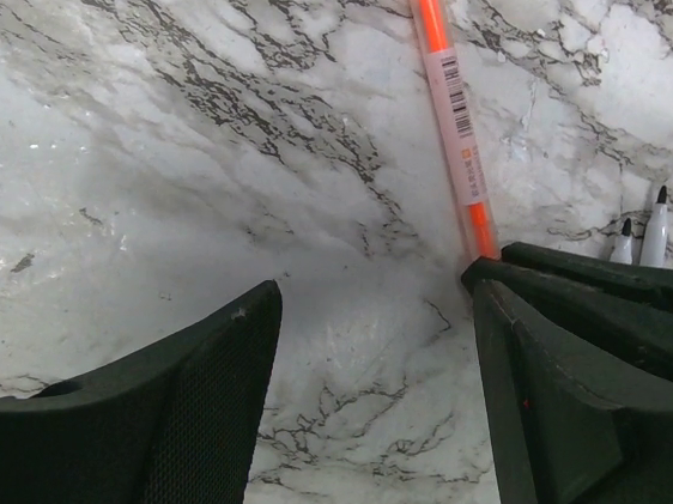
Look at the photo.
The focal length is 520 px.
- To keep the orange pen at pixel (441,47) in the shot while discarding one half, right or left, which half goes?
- Left.
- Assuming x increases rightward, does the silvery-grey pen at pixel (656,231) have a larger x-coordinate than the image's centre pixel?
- Yes.
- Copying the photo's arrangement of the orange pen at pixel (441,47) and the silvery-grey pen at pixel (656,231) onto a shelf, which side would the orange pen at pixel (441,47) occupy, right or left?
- Left.
